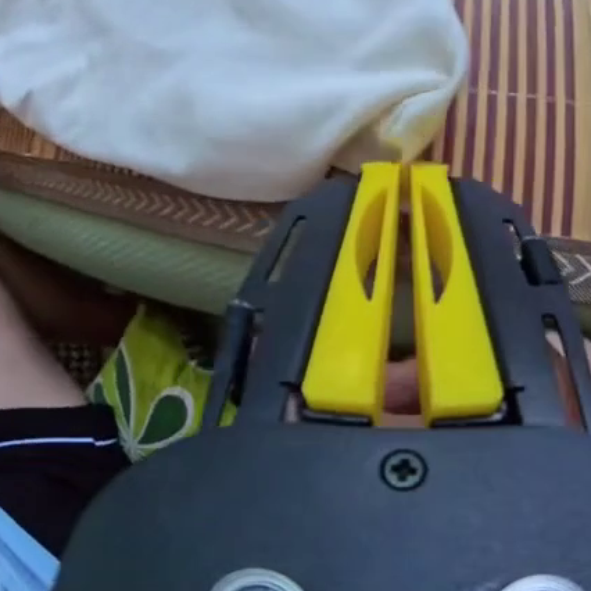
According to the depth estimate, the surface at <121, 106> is 28.0cm from the camera.
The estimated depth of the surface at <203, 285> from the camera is 31.1cm.
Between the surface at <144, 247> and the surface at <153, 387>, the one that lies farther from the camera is the surface at <153, 387>.
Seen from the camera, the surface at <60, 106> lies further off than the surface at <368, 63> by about 11.5cm.
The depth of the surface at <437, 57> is 17.5cm.
